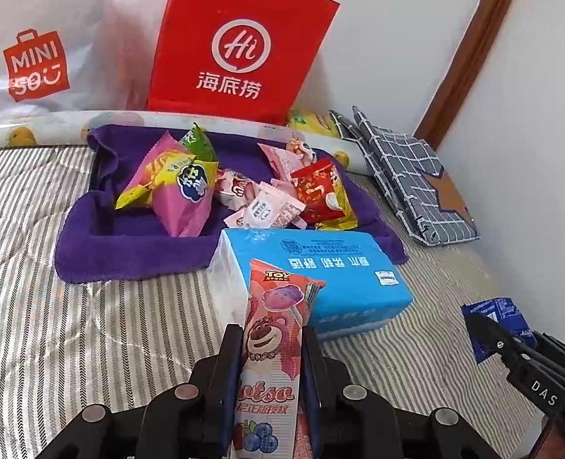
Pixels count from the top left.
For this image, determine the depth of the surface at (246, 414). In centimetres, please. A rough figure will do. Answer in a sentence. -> Seen from the camera, the surface at (246, 414) lies at a depth of 8 cm.
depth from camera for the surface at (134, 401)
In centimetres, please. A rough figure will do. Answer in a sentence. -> The estimated depth of the surface at (134, 401) from the camera is 15 cm.
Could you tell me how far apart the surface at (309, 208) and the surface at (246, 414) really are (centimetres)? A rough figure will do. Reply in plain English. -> Straight-line distance, the surface at (309, 208) to the surface at (246, 414): 27 cm.
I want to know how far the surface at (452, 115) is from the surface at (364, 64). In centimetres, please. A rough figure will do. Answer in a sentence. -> Measured point to point, the surface at (452, 115) and the surface at (364, 64) are 30 cm apart.
